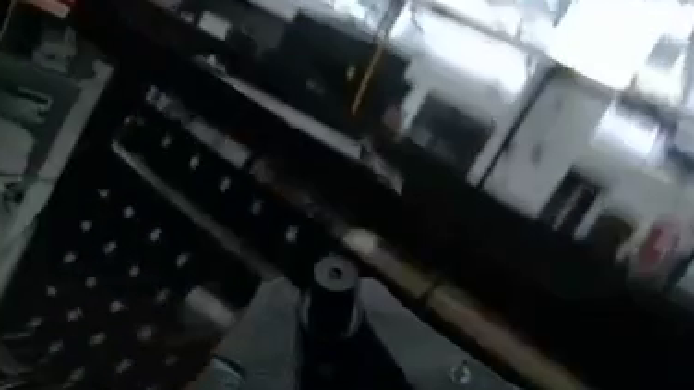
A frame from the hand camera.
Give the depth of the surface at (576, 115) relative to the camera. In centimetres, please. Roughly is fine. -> The camera is 383 centimetres from the surface at (576, 115).
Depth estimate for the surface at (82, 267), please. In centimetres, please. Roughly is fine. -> Close to 45 centimetres.
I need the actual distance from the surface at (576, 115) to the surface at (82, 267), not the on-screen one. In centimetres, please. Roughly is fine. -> I'd say 375 centimetres.
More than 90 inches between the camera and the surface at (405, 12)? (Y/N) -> Y
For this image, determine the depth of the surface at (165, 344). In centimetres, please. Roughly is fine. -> I'd say 42 centimetres.
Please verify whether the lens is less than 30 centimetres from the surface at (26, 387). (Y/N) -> N
